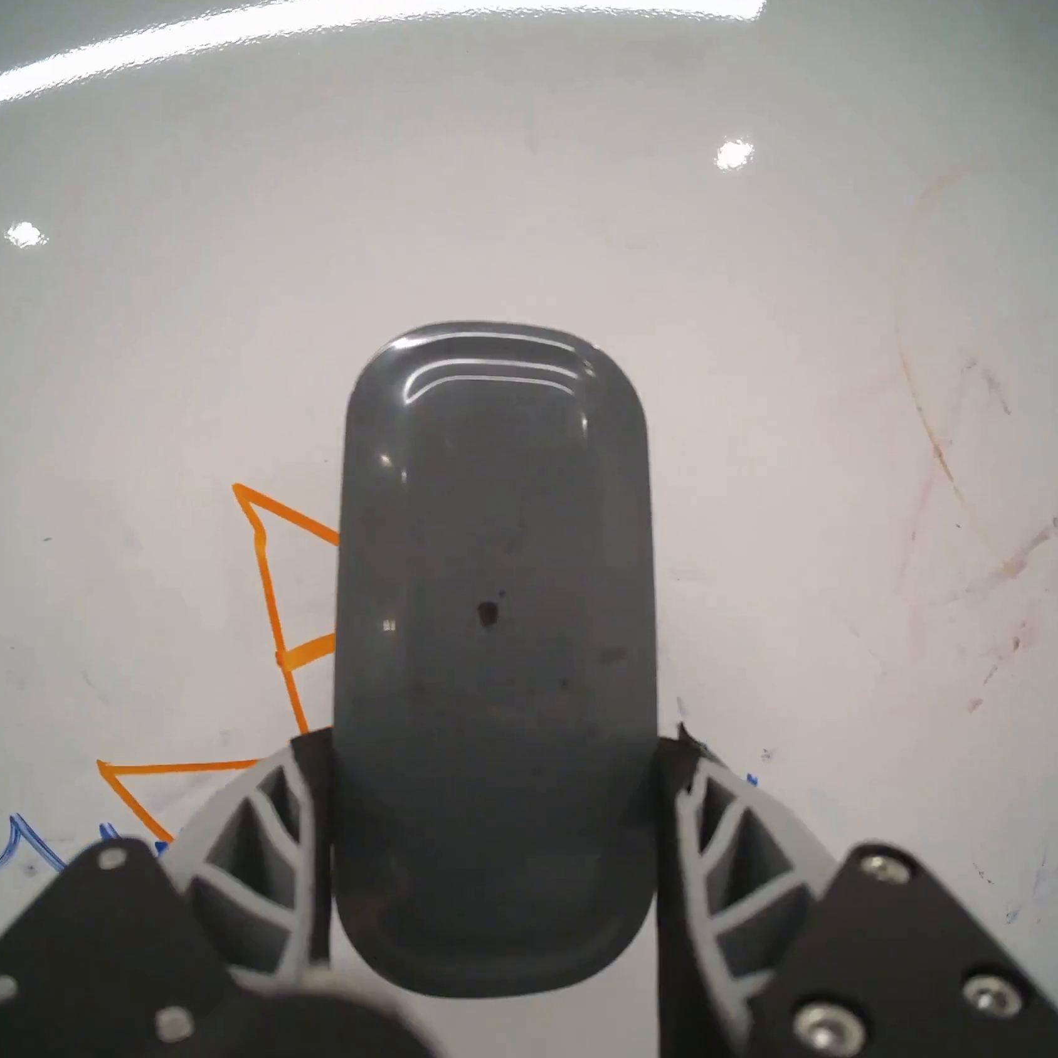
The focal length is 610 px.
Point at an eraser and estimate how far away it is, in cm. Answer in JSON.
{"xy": [488, 636], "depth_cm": 10.8}
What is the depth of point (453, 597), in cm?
10.9
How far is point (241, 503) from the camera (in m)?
0.174
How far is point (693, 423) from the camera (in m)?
0.181
